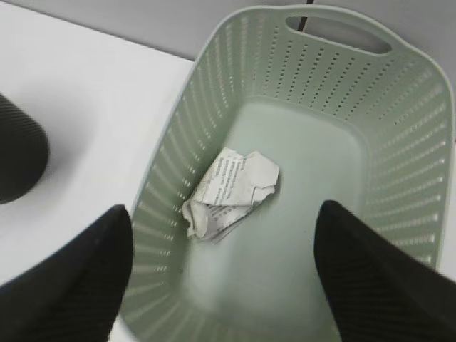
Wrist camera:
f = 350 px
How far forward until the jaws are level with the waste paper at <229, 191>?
11.9 cm

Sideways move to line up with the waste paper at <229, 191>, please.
right 0.4 cm

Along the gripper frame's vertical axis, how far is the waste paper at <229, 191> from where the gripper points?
down 5.3 cm

